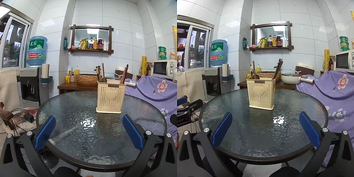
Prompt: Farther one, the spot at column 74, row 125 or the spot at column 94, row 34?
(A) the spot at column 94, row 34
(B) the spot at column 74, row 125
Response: (A)

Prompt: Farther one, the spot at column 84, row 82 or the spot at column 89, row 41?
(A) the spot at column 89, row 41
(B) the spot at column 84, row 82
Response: (A)

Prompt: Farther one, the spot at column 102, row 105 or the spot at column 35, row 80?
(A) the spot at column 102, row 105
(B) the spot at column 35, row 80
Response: (B)

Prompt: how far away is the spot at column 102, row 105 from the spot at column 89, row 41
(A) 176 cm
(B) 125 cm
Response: (B)

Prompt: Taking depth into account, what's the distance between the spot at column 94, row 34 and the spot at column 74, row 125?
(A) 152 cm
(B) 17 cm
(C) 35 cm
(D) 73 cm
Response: (A)

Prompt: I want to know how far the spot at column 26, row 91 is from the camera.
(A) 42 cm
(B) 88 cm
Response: (B)

